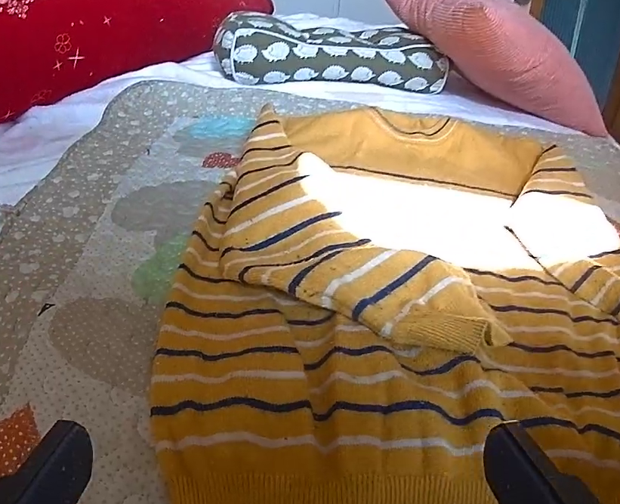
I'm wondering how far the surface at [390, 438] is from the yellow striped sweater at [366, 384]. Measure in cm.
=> roughly 3.5 cm
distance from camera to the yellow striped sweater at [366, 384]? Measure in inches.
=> roughly 9.5 in
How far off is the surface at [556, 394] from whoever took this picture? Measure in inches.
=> roughly 10.0 in
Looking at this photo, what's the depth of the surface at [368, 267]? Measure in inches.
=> roughly 11.7 in
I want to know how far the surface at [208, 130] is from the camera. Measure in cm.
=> roughly 57.0 cm
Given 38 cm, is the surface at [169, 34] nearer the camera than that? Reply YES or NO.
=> NO
